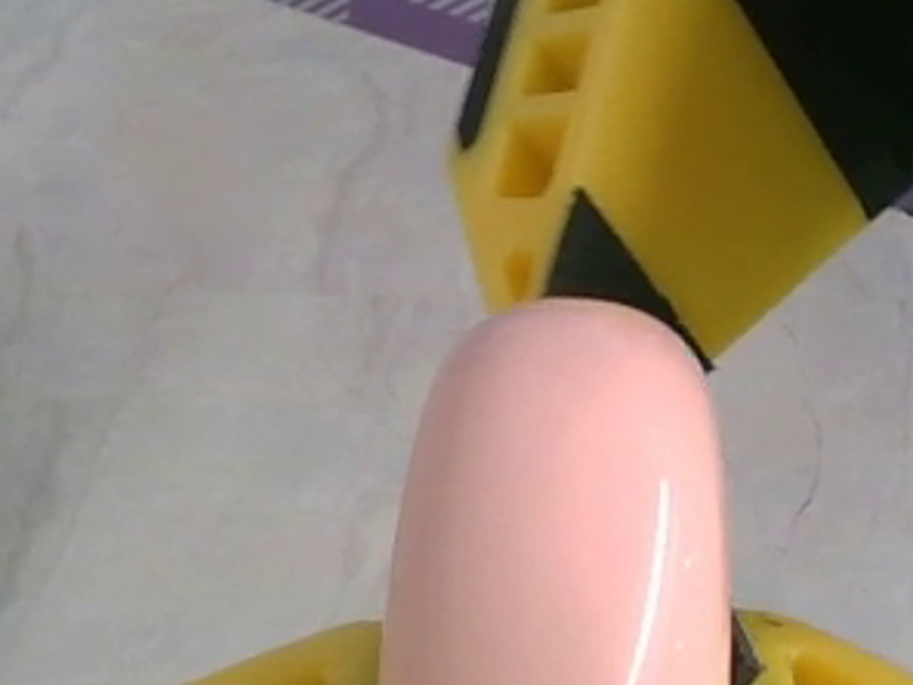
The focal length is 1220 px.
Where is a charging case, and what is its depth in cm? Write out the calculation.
Position in the image: (550, 606)
Opposite edges: (384, 637), (732, 637)
Apparent size = 732 - 384 = 348 px
Actual size ≈ 1.9 cm
Distance = focal length × actual size / apparent size = 1220 × 1.9 / 348 = 6.7 cm
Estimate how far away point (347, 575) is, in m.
0.41
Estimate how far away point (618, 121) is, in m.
0.13
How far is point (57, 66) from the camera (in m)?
0.60
